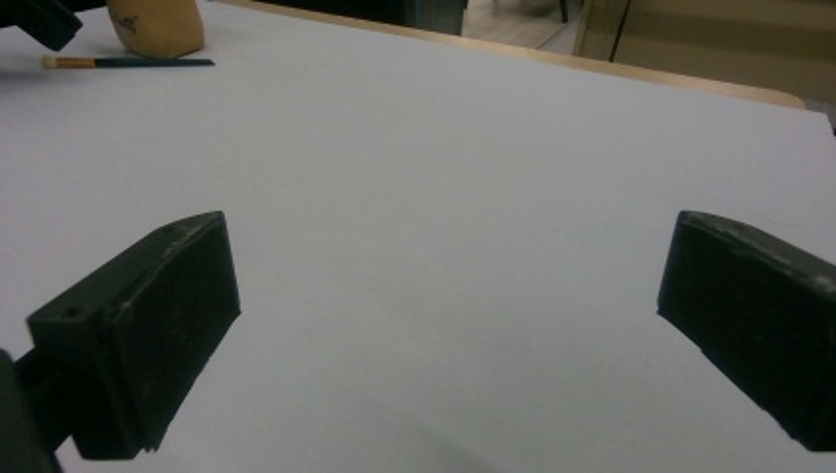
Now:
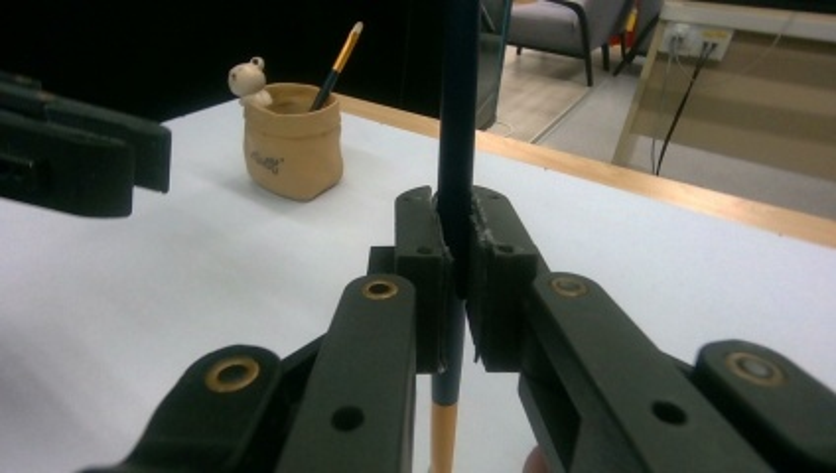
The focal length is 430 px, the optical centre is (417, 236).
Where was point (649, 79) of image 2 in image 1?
[594, 0]
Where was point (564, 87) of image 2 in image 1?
[538, 24]
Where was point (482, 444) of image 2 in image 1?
[233, 175]
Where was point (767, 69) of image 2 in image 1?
out of view
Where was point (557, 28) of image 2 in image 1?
out of view
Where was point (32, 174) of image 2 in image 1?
moved
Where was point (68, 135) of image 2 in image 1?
moved
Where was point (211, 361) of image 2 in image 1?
on the gripper
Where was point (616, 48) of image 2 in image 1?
out of view
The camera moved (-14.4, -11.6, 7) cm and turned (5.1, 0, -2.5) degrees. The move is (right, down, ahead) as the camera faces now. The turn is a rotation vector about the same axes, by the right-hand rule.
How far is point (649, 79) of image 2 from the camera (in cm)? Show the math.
In image 1: (594, 0)
Lens distortion: small
Corrected for the turn = (594, 0) rotated by (-5.1, 0, 2.5) degrees = (595, 55)
Parallax in x = 595 - 649 = -54 px
Pixels from centre = 595 - 417 = 178 px
Depth = (focal length * move right - pixels from centre * move ahead) / parallax = (430 * (-14.4) - 178 * 7) / (-54) = (-6192 - 1246) / (-54) = -7438 / (-54) = 137.7 cm
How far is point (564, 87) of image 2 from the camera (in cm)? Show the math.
In image 1: (538, 24)
Lens distortion: small
Corrected for the turn = (538, 24) rotated by (-5.1, 0, 2.5) degrees = (541, 75)
Parallax in x = 541 - 564 = -23 px
Pixels from centre = 541 - 417 = 124 px
Depth = (focal length * move right - pixels from centre * move ahead) / parallax = (430 * (-14.4) - 124 * 7) / (-23) = (-6192 - 868) / (-23) = -7060 / (-23) = 307.0 cm
